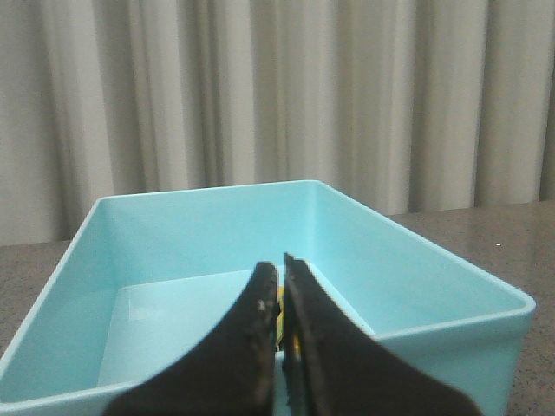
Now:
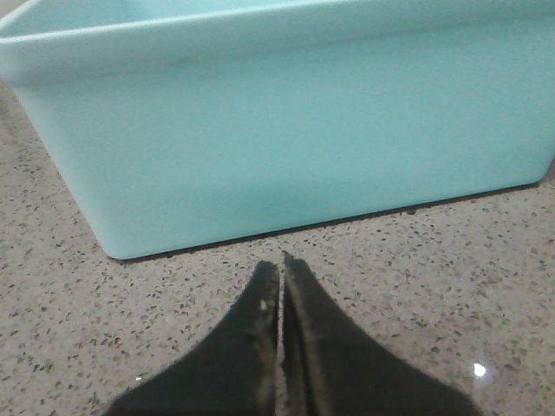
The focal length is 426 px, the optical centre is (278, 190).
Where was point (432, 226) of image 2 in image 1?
out of view
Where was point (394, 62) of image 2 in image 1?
hidden
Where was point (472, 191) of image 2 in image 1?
out of view
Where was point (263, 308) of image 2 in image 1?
on the gripper
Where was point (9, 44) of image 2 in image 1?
[8, 409]
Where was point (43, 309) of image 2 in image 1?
out of view
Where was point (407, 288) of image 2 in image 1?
out of view
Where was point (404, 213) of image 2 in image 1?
out of view
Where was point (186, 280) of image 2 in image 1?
out of view
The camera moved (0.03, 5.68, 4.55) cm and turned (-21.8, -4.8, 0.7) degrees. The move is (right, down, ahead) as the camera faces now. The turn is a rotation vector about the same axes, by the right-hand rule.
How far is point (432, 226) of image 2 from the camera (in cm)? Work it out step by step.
Match in image 1: out of view, so can't triangulate
Depth by eye ≈ 19.7 cm
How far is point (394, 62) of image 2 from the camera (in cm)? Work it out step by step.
Match in image 1: hidden, so can't triangulate
Depth by eye ≈ 15.2 cm
